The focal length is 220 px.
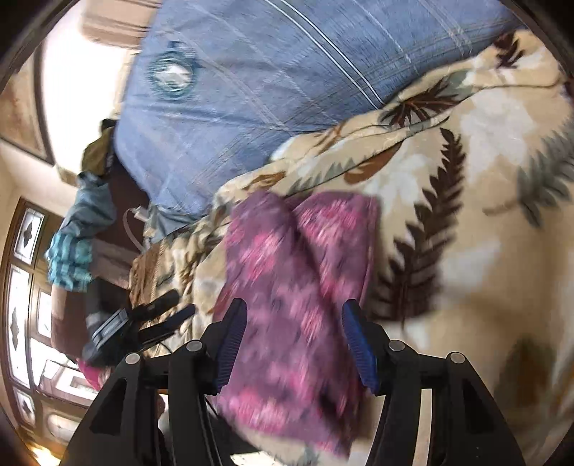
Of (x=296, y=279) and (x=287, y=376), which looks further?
(x=296, y=279)

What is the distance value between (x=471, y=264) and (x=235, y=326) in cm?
16.3

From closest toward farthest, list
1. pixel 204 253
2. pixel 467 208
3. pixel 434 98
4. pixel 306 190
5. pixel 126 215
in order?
pixel 467 208
pixel 434 98
pixel 306 190
pixel 204 253
pixel 126 215

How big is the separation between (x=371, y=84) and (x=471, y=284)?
251 millimetres

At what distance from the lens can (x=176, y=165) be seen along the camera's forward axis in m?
0.485

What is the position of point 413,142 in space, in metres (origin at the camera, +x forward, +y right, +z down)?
(0.198, 0.135, -0.112)

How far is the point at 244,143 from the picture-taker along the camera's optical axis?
1.221ft

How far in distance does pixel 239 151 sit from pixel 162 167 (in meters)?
0.282

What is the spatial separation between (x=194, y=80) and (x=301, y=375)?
0.457 metres

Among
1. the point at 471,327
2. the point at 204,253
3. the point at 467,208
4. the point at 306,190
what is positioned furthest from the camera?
the point at 204,253

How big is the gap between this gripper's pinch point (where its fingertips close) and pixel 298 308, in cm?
6.1

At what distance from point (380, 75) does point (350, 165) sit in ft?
0.428

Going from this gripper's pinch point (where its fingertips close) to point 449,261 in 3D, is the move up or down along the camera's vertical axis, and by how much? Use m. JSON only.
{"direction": "up", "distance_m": 0.023}

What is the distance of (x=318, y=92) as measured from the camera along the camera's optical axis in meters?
0.253

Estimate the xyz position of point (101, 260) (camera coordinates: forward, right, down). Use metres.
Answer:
(0.588, -0.694, 0.060)

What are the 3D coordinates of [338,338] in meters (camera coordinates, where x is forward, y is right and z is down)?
(0.162, 0.037, 0.075)

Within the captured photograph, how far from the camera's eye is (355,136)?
25.0cm

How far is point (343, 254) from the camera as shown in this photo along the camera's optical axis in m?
0.188

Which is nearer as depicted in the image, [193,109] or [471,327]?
[471,327]

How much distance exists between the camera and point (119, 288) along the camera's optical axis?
0.628m

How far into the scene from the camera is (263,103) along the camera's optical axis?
0.969 feet

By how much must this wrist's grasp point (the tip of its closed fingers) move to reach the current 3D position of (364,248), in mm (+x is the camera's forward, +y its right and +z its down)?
(57, 63, -32)

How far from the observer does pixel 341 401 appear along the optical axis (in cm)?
13.6

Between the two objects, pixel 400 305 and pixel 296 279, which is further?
pixel 296 279

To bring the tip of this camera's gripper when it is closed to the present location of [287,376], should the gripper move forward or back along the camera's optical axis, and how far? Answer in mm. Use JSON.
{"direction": "forward", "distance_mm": 35}

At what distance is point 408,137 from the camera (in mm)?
205

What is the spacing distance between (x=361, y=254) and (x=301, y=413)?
14.5 centimetres
